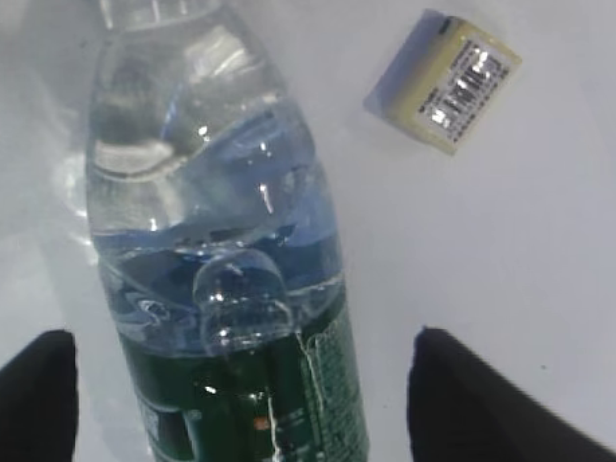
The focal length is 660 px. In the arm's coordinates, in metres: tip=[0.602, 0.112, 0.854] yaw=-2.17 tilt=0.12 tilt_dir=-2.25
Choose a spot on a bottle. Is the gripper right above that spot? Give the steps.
Bottle: at (220, 253)
Going straight down, the gripper lands at: (231, 309)
Error right in the picture ≈ -0.003 m
Error up in the picture ≈ 0.013 m
Picture right, in the arm's axes = (cos(yaw), sin(yaw)) = (cos(-2.17), sin(-2.17)) = (-0.564, -0.826)
Picture up, in the arm's axes = (-sin(yaw), cos(yaw)) = (0.826, -0.564)
Move = error right × picture right + error up × picture up = -0.003 × (-0.564, -0.826) + 0.013 × (0.826, -0.564) = (0.012, -0.005) m
Target = tip + move = (0.602, 0.112) + (0.012, -0.005) = (0.614, 0.107) m
Length of the move = √(0.012² + (-0.005)²) = 0.013 m
Lined up (within 0.02 m)? 0.013 < 0.02, so yes
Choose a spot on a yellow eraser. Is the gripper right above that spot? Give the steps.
Yellow eraser: at (446, 82)
Going straight down, the gripper lands at: (231, 309)
Error right in the picture ≈ 0.063 m
Error up in the picture ≈ 0.039 m
Picture right, in the arm's axes = (cos(yaw), sin(yaw)) = (cos(-2.17), sin(-2.17)) = (-0.564, -0.826)
Picture up, in the arm's axes = (-sin(yaw), cos(yaw)) = (0.826, -0.564)
Move = error right × picture right + error up × picture up = 0.063 × (-0.564, -0.826) + 0.039 × (0.826, -0.564) = (-0.003, -0.074) m
Target = tip + move = (0.602, 0.112) + (-0.003, -0.074) = (0.599, 0.038) m
Length of the move = √((-0.003)² + (-0.074)²) = 0.074 m
Lined up (within 0.02 m)? 0.074 ≥ 0.02, so no
